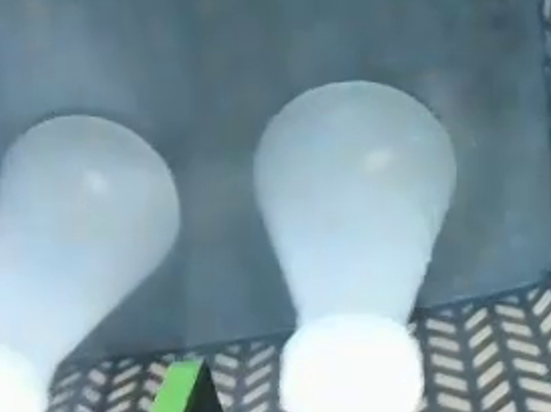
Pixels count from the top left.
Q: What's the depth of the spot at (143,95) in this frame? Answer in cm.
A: 30.6 cm
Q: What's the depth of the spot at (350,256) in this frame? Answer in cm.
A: 22.2 cm
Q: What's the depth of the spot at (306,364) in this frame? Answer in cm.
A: 19.4 cm
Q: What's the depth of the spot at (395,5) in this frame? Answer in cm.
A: 27.9 cm
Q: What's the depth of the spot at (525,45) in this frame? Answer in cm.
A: 28.3 cm
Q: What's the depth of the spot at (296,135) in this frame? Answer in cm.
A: 28.2 cm
